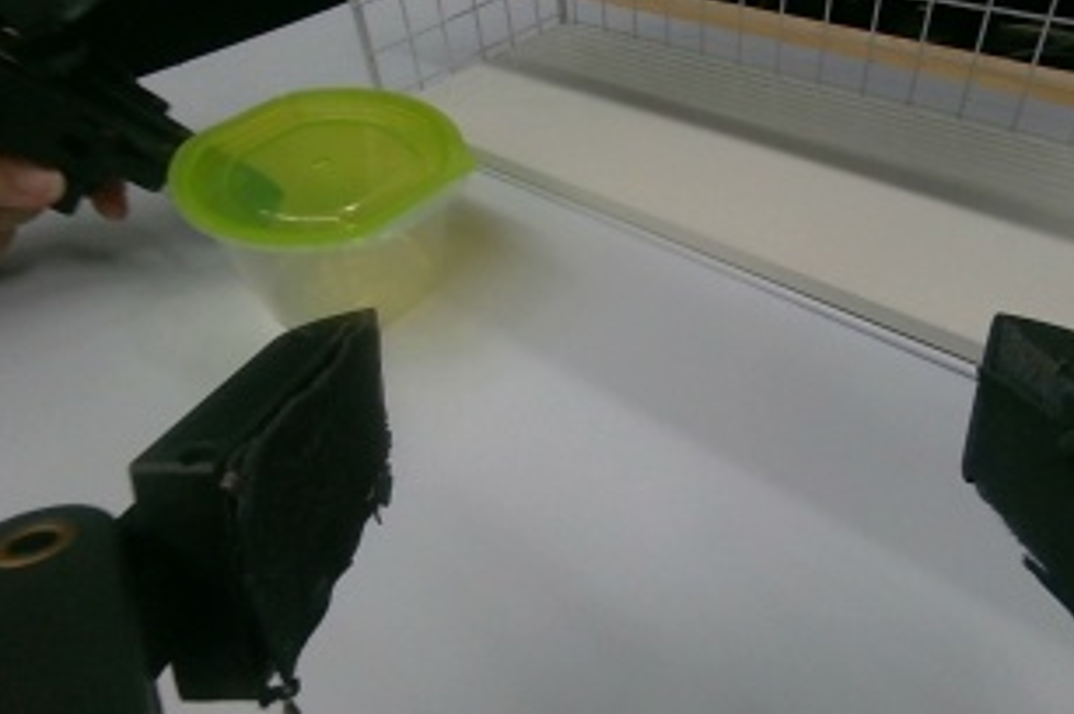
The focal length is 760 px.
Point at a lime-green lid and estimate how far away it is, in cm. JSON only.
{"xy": [327, 166], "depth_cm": 32.0}
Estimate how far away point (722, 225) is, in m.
0.319
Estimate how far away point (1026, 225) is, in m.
0.305
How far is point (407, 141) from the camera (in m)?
0.313
